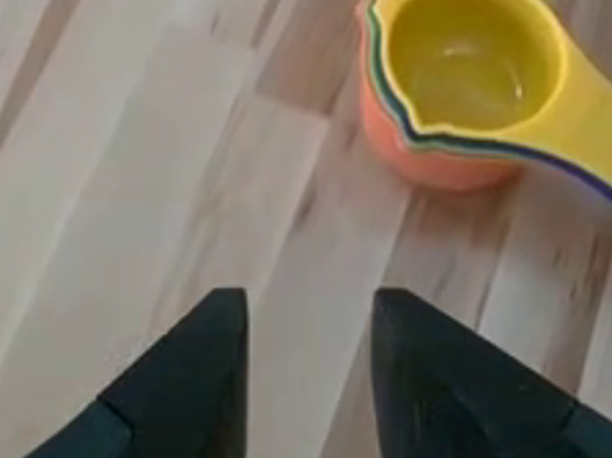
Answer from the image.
Prompt: Looking at this photo, what's the depth of pixel (498, 124)?
Options: 1.492 meters | 0.739 meters | 0.366 meters
Response: 0.366 meters

Prompt: Looking at this photo, what's the depth of pixel (456, 20)?
Options: 0.366 meters | 0.645 meters | 0.208 meters
Response: 0.366 meters

Prompt: Estimate the camera's range to pixel (352, 344).
Options: 0.225 meters | 0.375 meters
Response: 0.375 meters

Prompt: Tell me the distance between the camera and pixel (319, 149).
Options: 0.133 meters | 0.278 meters | 0.402 meters | 0.192 meters
Response: 0.402 meters

Prompt: Compute the norm of the vector from pixel (426, 171) to pixel (456, 20).
Options: 0.064 meters | 0.186 meters | 0.317 meters | 0.109 meters
Response: 0.064 meters

Prompt: Give the depth of pixel (489, 12) relative to the camera.
Options: 0.362 meters | 0.584 meters
Response: 0.362 meters

